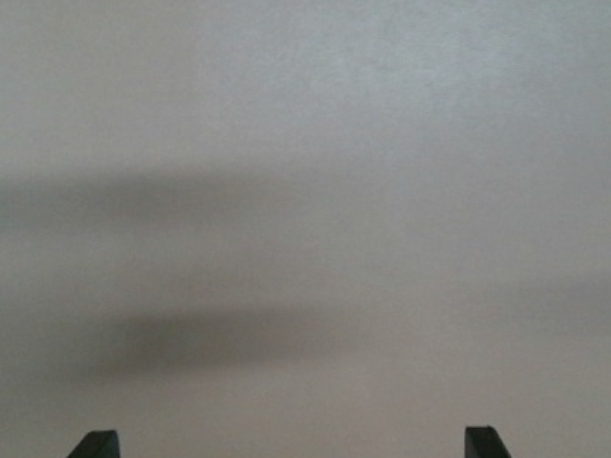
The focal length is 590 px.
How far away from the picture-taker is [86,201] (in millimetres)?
329

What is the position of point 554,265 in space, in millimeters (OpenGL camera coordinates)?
(149, -22, -344)

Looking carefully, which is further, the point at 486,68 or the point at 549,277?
the point at 549,277

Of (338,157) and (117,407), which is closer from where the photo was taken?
(338,157)

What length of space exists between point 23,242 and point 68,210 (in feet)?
0.10

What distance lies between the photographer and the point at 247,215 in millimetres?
333

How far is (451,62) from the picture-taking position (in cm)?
32.0

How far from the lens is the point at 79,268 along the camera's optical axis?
13.23 inches

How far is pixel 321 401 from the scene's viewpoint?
35.5 cm

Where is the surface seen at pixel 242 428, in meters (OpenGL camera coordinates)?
(-0.038, -0.121, -0.357)

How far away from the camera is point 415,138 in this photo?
0.33 m

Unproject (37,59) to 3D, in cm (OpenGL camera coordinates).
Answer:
(-14.2, 9.0, -31.5)

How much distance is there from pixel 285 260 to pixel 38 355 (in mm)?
153

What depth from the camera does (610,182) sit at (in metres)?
0.34

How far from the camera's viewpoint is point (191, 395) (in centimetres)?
35.2

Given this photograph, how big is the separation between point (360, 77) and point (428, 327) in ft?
0.50

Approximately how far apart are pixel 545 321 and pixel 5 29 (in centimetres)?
34.6

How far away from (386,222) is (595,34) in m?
0.16

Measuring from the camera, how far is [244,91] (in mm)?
320

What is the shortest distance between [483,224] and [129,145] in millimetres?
205
